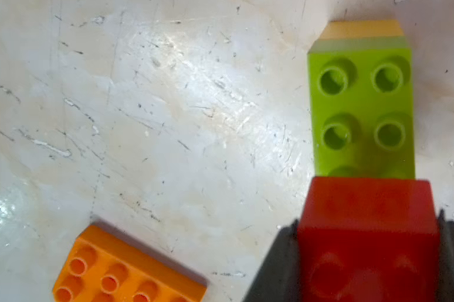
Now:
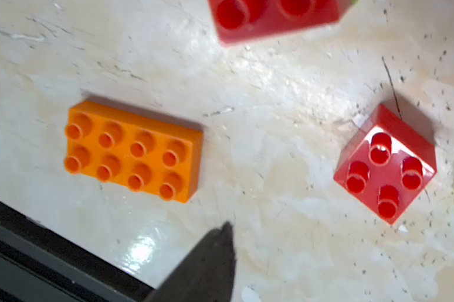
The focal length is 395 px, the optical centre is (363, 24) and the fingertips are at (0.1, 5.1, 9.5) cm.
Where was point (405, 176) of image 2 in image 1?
out of view
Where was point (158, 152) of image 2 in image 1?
out of view
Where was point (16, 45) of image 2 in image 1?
[35, 150]
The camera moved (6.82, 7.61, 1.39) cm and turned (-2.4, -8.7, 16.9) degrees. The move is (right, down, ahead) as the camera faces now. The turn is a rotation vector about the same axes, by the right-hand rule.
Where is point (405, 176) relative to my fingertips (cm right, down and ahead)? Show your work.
In image 1: out of view, so can't triangulate
Estimated depth ≈ 16.2 cm
Right of the camera ≈ 1.7 cm
Down from the camera ≈ 5.9 cm
From the fingertips = (right, down, depth) - fingertips = (1.7, 5.9, 16.2) - (0.1, 5.1, 9.5) = (1.6, 0.8, 6.7) cm
Would closing now pinch that exact spot? no
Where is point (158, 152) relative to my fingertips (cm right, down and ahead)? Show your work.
In image 1: out of view, so can't triangulate
Estimated depth ≈ 18.5 cm
Right of the camera ≈ -9.6 cm
Down from the camera ≈ 5.6 cm
From the fingertips = (right, down, depth) - fingertips = (-9.6, 5.6, 18.5) - (0.1, 5.1, 9.5) = (-9.7, 0.5, 9.0) cm
Would closing now pinch that exact spot? no
